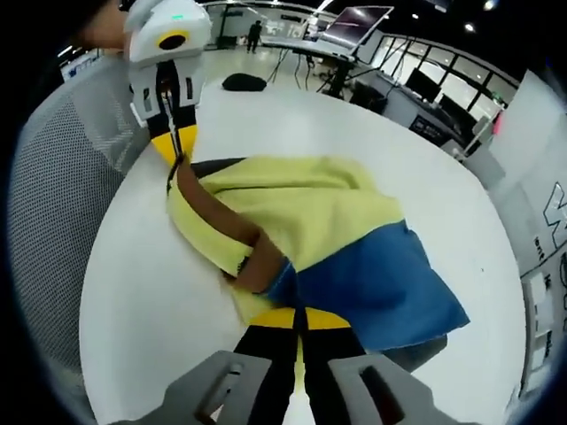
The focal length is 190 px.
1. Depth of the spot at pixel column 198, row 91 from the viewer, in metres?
The depth is 0.143 metres.
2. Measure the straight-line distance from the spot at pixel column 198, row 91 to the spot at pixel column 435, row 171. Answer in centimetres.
roughly 50.7 centimetres
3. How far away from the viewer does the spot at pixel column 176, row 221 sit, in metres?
Approximately 0.136 metres.
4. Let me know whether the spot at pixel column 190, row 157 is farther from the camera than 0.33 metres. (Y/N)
N
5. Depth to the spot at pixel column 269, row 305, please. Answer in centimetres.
It's roughly 12.2 centimetres from the lens.
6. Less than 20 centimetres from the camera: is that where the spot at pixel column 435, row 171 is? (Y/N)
N
